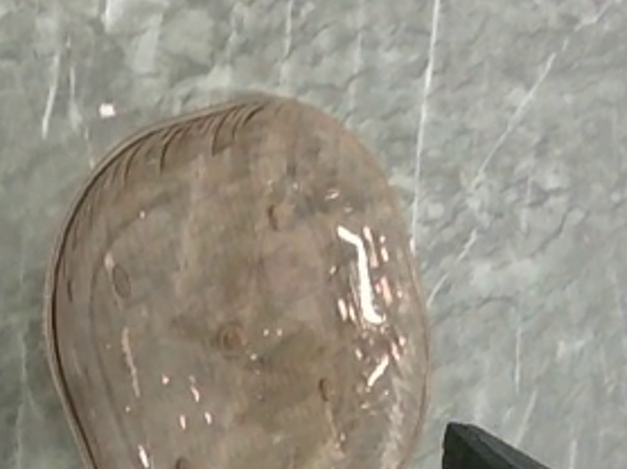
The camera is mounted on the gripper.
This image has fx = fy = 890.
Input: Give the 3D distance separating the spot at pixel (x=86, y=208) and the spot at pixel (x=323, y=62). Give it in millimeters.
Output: distance from the spot at pixel (x=86, y=208) to the spot at pixel (x=323, y=62) is roughly 114 millimeters
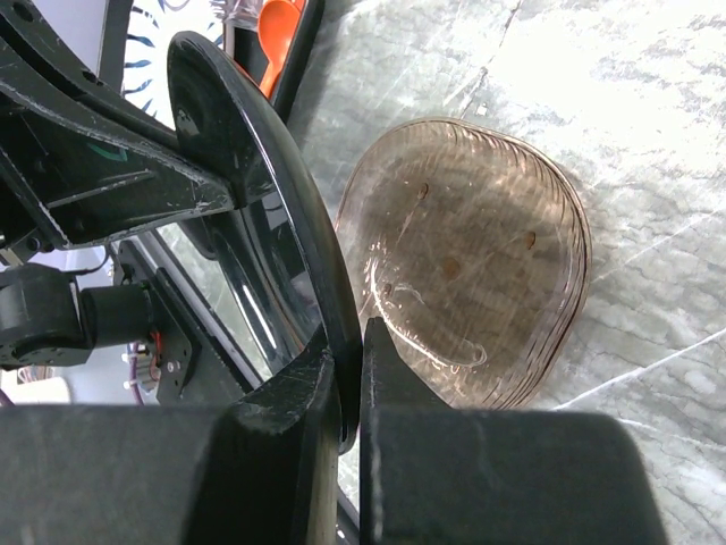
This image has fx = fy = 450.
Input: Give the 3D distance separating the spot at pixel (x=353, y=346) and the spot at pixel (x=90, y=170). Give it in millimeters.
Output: distance from the spot at pixel (x=353, y=346) to the spot at pixel (x=90, y=170) is roughly 159 millimeters
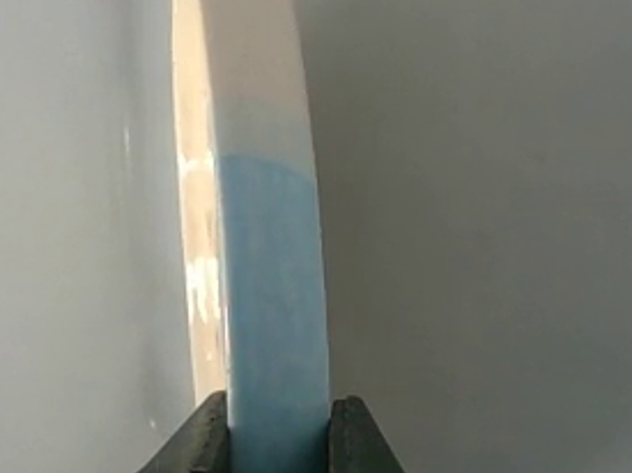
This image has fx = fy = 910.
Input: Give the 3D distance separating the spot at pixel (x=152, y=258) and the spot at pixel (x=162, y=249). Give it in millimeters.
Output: distance from the spot at pixel (x=152, y=258) to the spot at pixel (x=162, y=249) is roughly 7 millimeters
